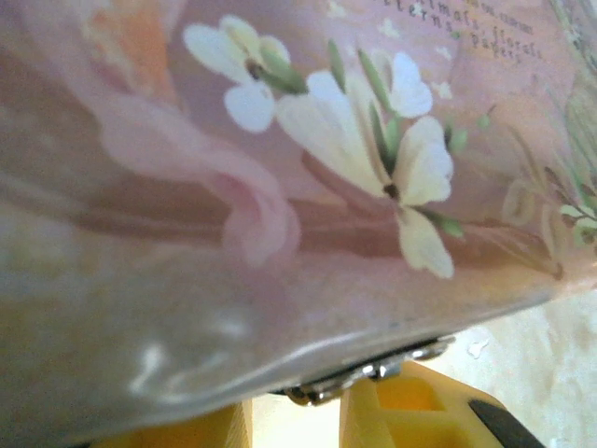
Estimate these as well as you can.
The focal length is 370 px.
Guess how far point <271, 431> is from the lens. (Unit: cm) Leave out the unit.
11.4
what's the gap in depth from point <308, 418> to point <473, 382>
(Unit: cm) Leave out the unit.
4.8
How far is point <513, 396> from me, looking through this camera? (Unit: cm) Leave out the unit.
18.3
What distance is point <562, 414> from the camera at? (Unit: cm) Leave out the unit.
20.1
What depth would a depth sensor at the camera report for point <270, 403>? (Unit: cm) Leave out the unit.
11.6
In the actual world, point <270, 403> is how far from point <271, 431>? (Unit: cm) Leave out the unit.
0.8
